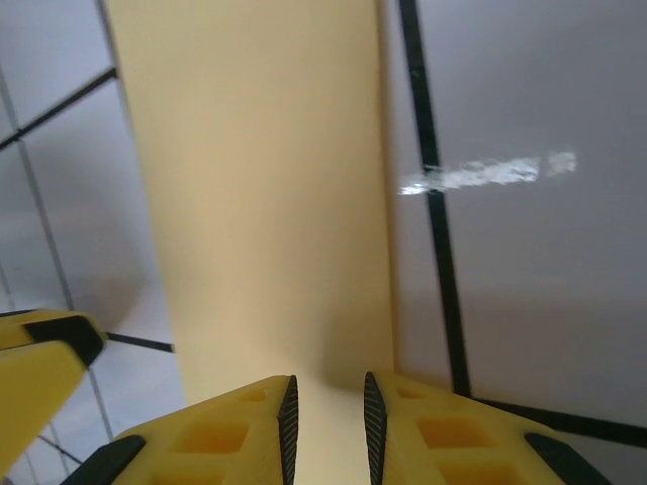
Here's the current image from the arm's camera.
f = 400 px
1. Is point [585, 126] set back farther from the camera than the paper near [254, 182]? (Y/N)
N
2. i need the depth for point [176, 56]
~11.2 cm
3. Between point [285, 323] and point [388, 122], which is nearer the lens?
point [388, 122]
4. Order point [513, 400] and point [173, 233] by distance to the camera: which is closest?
point [513, 400]
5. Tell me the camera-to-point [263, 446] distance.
~6.1 cm
